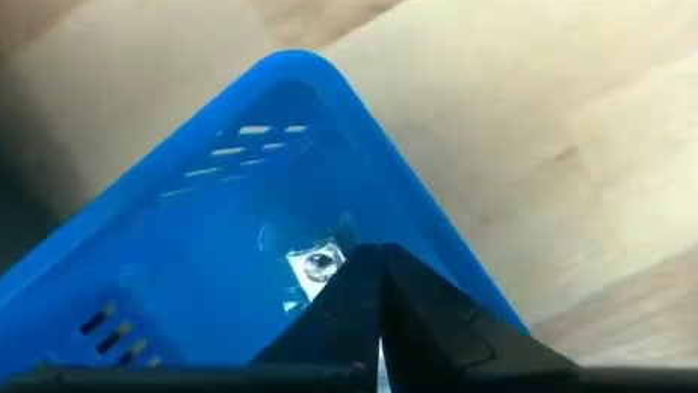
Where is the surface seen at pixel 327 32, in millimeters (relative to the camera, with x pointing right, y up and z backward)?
(-6, 43, -125)

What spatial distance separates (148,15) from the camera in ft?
0.426

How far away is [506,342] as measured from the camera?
0.211ft

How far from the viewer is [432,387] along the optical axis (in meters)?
0.068

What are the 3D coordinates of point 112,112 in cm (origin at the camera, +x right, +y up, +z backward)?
(-6.9, 2.4, -14.0)

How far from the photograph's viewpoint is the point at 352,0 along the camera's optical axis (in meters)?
0.122

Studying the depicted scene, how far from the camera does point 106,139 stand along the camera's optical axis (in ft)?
0.467

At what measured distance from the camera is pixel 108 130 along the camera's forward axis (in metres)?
0.142

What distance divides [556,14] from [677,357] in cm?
10.2

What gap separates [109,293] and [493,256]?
0.109 m

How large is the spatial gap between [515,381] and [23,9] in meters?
0.156

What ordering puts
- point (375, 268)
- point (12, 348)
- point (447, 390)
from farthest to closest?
1. point (12, 348)
2. point (375, 268)
3. point (447, 390)

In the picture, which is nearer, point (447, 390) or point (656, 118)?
point (447, 390)

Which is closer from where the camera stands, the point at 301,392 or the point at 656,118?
the point at 301,392

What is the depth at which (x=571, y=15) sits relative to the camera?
116mm

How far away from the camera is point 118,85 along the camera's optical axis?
0.137m

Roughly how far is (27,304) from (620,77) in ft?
0.478
